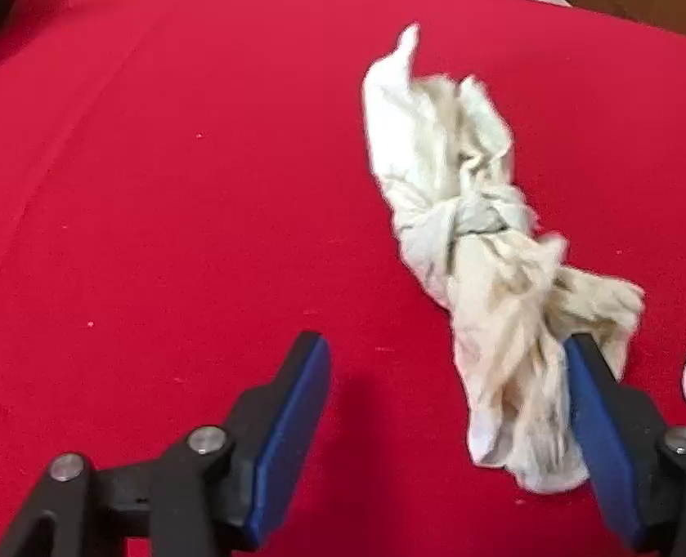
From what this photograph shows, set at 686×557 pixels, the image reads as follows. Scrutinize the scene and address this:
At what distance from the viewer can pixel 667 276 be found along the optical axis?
157mm

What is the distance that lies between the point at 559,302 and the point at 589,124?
0.125 meters

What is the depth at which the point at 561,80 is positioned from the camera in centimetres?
22.2

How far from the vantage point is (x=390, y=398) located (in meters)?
0.139

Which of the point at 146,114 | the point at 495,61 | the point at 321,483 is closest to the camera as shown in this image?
the point at 321,483

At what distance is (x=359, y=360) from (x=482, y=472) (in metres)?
0.048

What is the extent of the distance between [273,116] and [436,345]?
0.391ft

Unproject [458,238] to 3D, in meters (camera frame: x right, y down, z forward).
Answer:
(0.032, -0.011, 0.135)

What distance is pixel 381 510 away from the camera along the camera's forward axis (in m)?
0.121

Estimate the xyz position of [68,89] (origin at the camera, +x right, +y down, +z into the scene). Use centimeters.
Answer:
(-14.6, -8.9, 21.6)

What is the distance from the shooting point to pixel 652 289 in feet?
0.506

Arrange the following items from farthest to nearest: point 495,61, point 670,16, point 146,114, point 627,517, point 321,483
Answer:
1. point 670,16
2. point 495,61
3. point 146,114
4. point 321,483
5. point 627,517

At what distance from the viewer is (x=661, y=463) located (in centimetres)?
6.8

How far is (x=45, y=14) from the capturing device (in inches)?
10.35

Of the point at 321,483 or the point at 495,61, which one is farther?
the point at 495,61

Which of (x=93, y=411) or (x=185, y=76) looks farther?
(x=185, y=76)

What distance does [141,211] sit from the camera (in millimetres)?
175

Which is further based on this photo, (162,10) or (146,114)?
(162,10)

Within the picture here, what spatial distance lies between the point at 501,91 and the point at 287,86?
3.96 inches

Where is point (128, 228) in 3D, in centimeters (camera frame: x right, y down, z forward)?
(-7.9, -1.6, 17.1)

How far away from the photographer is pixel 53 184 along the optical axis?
0.181 metres

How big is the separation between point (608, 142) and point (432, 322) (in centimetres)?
12.7

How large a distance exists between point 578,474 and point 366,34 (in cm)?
22.5
